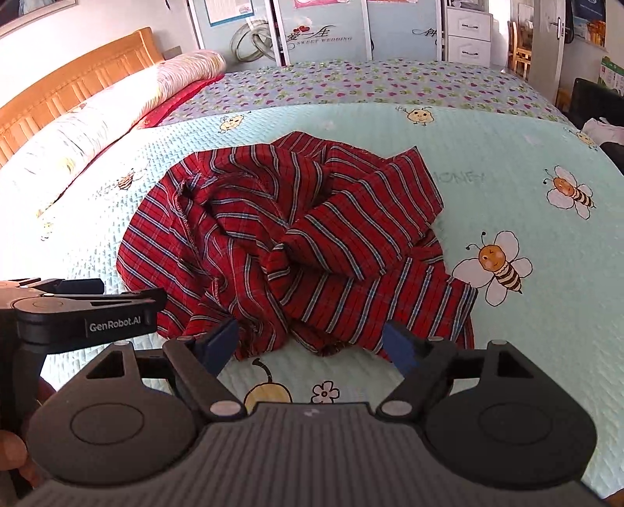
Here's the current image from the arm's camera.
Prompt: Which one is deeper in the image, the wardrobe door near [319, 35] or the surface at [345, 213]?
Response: The wardrobe door near [319, 35]

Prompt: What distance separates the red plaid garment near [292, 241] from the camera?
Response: 27.5 cm

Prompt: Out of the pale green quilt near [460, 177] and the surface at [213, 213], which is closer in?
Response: The surface at [213, 213]

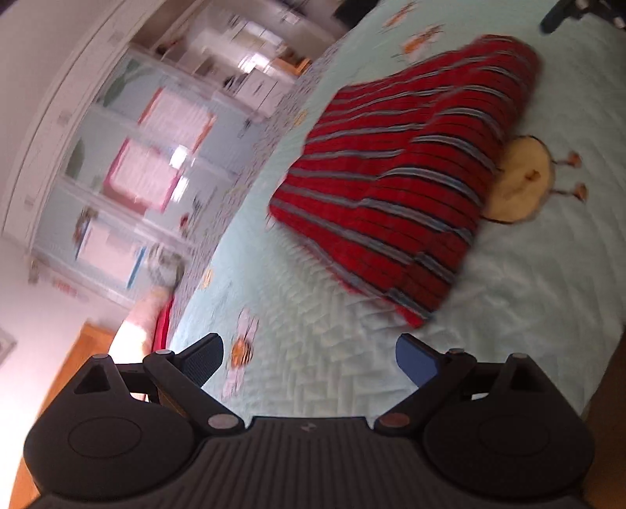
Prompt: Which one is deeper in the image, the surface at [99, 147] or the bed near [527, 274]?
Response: The surface at [99, 147]

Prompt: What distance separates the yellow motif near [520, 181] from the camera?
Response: 15.1 cm

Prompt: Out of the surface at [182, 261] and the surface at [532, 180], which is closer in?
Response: The surface at [532, 180]

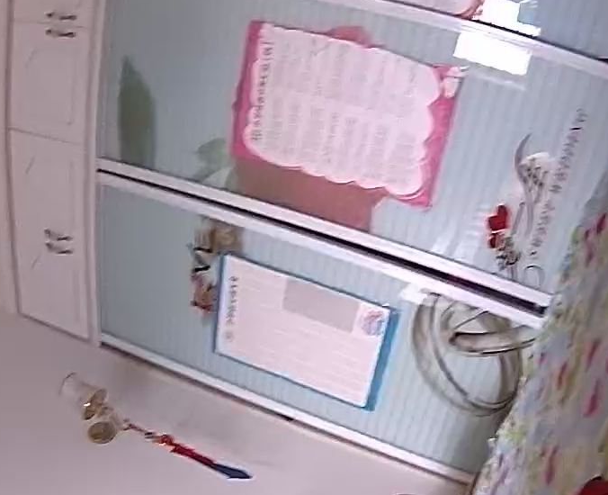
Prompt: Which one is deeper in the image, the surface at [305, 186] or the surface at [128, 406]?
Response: The surface at [128, 406]

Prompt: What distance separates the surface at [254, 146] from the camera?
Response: 199.8 cm

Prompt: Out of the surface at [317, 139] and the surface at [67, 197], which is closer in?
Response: The surface at [317, 139]

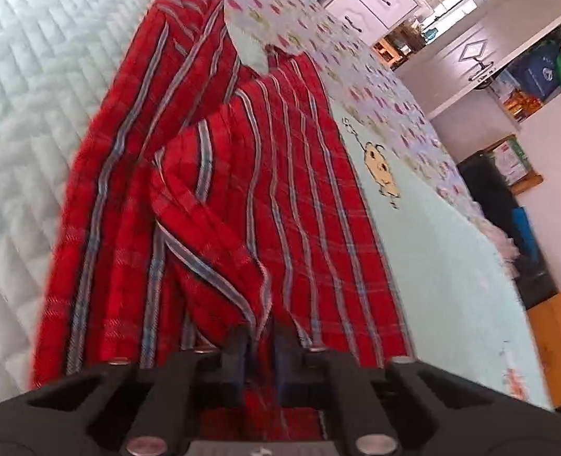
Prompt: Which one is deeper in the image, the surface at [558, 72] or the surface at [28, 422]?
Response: The surface at [558, 72]

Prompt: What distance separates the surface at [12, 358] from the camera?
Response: 10.9 cm

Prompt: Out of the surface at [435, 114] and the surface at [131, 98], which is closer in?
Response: The surface at [131, 98]

